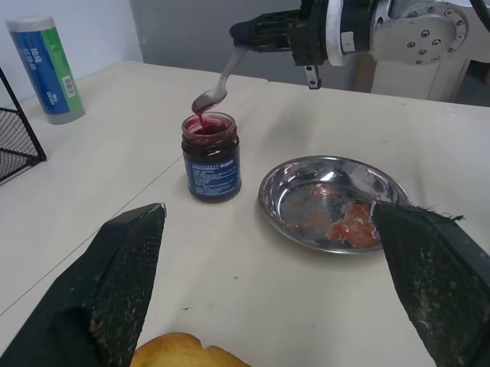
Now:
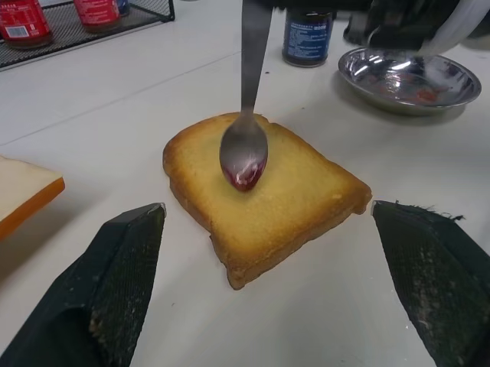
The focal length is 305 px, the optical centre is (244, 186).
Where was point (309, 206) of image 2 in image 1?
out of view
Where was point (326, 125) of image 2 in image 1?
[270, 300]
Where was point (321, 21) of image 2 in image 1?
[227, 158]
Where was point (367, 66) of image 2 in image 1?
[288, 189]
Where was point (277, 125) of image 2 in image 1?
[213, 351]
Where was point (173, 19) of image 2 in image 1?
[44, 159]
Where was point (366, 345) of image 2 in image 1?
out of view
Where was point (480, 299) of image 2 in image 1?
on the gripper
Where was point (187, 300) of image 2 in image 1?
out of view
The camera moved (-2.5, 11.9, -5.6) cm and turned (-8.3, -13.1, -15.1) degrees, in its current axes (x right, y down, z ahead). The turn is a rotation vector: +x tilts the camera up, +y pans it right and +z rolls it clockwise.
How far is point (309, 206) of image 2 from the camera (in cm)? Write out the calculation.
Match in image 1: out of view, so can't triangulate
Estimated depth ≈ 19.0 cm
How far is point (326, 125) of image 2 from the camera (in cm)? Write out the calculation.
Match in image 1: (270, 300)
Lens distortion: small
With the camera's turn undone = (270, 300) rotated by (8.3, 13.1, 15.1) degrees = (314, 267)
Parallax in y = 267 − 125 = 142 px
Pixels from centre = 267 − 186 = 81 px
Depth = (focal length × move down − pixels from centre × move ahead) ÷ parallax = (305 × 11.9 − 81 × (-5.6)) ÷ 142 = (3629.5 − (-453.6)) ÷ 142 = 4083.1 ÷ 142 = 28.8 cm
